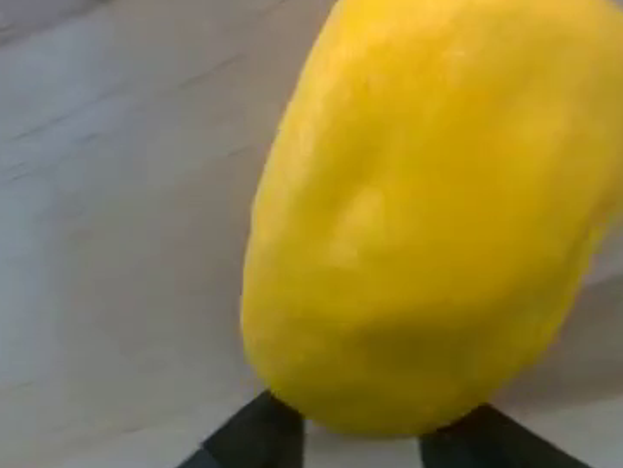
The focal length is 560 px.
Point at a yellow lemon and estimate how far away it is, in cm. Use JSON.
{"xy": [463, 158], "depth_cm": 6.7}
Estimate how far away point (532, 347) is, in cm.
8.2
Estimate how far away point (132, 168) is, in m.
0.098
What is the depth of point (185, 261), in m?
0.106
